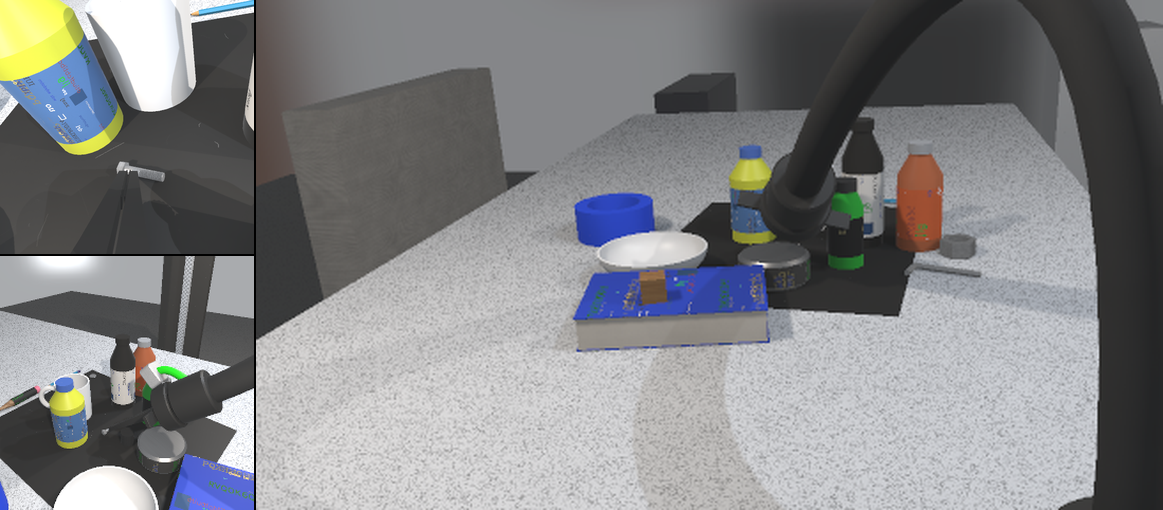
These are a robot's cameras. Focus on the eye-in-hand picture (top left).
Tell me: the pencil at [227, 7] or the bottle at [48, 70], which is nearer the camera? bottle
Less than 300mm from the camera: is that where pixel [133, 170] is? yes
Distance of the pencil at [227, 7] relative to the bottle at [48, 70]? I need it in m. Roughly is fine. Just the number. 0.24
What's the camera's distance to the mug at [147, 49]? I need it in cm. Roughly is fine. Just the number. 13
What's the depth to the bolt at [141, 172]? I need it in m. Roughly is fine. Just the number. 0.13
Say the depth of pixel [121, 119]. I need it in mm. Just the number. 174
